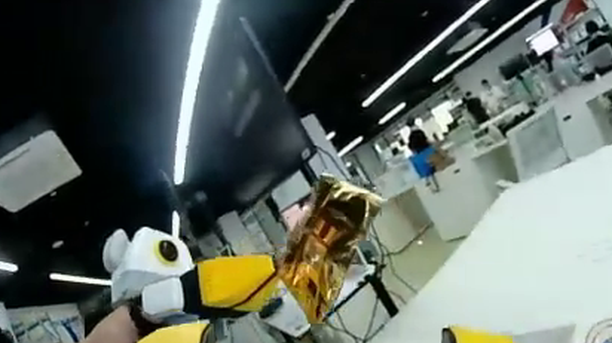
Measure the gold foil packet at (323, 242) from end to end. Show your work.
True span ≈ 6.2 cm
Opposite edges: (297, 300), (351, 184)
Span in pixels = √((351 - 297)² + (300 - 184)²) = 128 px
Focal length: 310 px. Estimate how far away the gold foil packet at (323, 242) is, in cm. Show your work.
Distance from the camera = focal length · true span / span in pixels = 310 · 6.2 / 128 = 15.0 cm
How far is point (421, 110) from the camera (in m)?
5.270
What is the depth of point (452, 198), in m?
2.754
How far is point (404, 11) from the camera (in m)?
3.571
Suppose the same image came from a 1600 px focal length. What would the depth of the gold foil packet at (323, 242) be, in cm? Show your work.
Distance from the camera = focal length · true span / span in pixels = 1600 · 6.2 / 128 = 77.5 cm
